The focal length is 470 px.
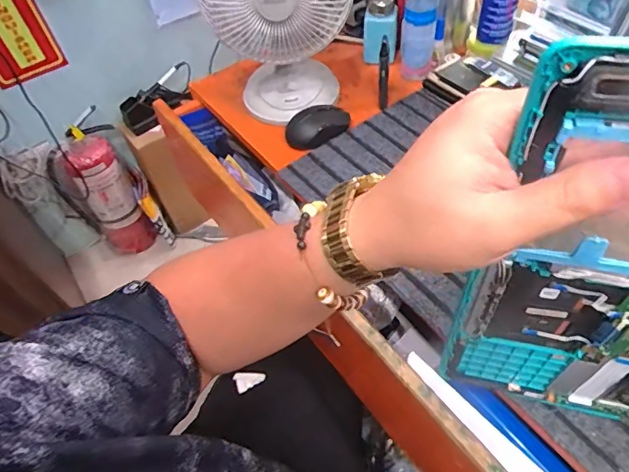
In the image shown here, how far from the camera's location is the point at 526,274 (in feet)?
0.930

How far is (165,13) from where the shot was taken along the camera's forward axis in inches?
53.04

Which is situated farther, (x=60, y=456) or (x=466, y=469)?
(x=466, y=469)

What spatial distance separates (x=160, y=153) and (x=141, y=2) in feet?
1.403

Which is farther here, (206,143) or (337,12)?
(206,143)

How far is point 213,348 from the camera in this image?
36.4 centimetres

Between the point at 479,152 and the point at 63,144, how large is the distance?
4.623 feet

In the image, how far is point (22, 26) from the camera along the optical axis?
1222 mm

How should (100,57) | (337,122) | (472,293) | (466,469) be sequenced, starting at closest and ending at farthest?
(472,293), (466,469), (337,122), (100,57)

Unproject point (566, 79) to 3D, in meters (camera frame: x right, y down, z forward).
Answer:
(0.096, -0.060, 0.178)

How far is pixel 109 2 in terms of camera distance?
129.4cm

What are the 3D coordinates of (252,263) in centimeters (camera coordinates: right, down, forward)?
(-4.2, 1.9, 31.9)

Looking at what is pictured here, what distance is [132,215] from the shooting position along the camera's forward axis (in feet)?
5.022

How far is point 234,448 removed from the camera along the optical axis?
0.386 meters

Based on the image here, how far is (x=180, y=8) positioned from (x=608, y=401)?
55.24 inches

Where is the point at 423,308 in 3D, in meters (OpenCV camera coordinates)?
(0.119, 0.079, 0.512)

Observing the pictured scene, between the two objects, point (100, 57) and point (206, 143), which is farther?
point (100, 57)

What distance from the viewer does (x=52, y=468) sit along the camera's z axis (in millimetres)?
247

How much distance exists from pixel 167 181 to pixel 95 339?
121.4 centimetres

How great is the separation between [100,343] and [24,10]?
4.291 ft

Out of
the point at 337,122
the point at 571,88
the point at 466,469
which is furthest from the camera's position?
the point at 337,122

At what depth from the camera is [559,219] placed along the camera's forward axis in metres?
0.200

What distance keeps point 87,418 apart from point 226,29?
0.515 m
